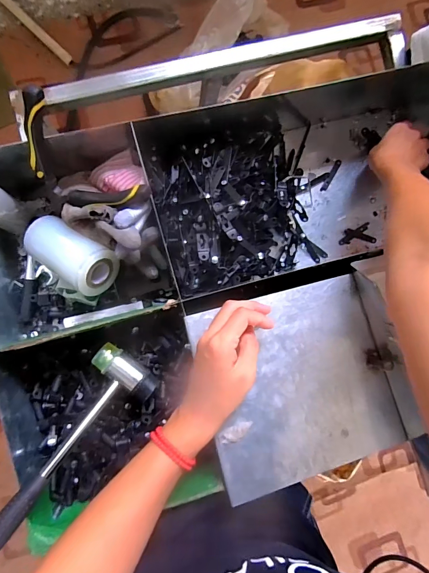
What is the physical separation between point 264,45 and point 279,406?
20.21 inches

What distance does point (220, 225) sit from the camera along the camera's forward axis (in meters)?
0.394

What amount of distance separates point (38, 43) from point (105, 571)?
1509mm

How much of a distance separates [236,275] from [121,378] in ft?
0.618

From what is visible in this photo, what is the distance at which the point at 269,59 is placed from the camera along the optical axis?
533 millimetres

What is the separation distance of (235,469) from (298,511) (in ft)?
0.437

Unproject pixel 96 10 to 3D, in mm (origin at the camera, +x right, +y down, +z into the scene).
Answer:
(-414, -967, 1227)

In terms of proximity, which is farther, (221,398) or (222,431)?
(222,431)

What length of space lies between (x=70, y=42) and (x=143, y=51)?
0.845 feet

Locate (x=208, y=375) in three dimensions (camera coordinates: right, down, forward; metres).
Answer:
(-0.006, 0.080, 0.314)

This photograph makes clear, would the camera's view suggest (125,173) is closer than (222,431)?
No

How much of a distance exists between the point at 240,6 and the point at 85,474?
1119 mm

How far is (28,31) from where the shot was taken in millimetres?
1185

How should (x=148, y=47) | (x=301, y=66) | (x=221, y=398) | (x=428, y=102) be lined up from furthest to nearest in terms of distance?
(x=148, y=47) > (x=301, y=66) > (x=428, y=102) > (x=221, y=398)

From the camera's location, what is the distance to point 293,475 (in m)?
0.369

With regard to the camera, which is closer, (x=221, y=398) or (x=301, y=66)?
(x=221, y=398)

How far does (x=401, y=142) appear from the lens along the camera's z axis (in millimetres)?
435

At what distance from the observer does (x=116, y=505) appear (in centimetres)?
29.4

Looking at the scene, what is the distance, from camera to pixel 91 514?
293 millimetres

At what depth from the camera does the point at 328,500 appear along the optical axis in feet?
4.217

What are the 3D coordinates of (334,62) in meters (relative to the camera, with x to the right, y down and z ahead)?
(0.320, -0.596, 0.932)

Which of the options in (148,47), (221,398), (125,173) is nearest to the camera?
(221,398)

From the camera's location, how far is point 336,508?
1270mm
